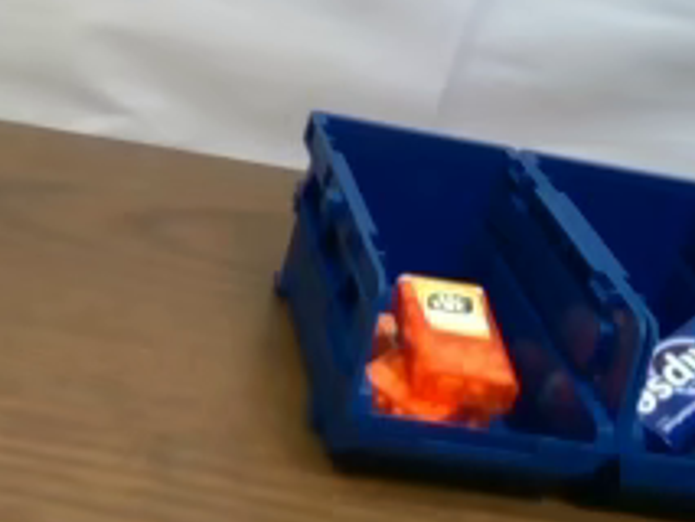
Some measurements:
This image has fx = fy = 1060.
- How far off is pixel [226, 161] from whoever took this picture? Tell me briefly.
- Approximately 24.8 inches.
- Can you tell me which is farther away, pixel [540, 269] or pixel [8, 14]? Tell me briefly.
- Pixel [8, 14] lies farther out.
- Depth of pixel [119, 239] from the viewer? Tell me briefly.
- Somewhere near 20.2 inches.
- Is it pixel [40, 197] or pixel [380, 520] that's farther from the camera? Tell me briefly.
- Pixel [40, 197], I'd say.
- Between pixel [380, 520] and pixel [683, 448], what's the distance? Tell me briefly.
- Around 4.9 inches, point to point.
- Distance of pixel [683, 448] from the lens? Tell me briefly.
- Pixel [683, 448] sits about 17.1 inches away.
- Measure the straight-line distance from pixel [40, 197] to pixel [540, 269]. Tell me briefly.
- About 9.6 inches, straight-line.
